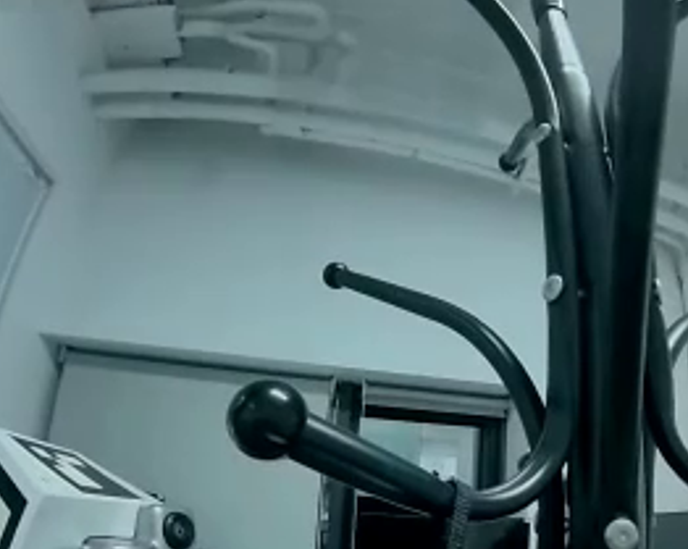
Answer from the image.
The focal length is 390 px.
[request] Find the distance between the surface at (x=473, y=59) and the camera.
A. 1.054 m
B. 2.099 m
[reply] B. 2.099 m
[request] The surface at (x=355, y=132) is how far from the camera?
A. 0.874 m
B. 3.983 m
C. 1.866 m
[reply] C. 1.866 m
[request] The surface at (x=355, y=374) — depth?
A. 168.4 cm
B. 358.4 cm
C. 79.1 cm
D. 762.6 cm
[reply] A. 168.4 cm
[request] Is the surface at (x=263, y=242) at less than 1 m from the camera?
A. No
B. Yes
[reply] A. No
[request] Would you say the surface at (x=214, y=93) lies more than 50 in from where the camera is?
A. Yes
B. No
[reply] A. Yes
